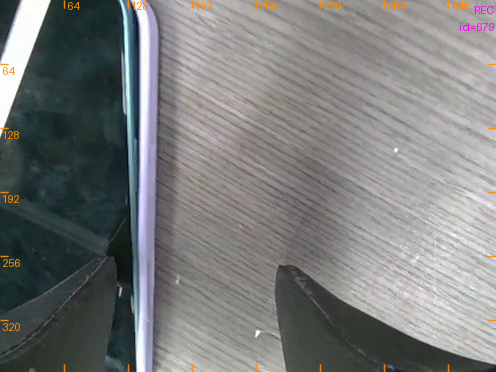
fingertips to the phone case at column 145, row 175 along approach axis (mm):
23
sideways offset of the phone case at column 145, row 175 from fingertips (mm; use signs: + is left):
16
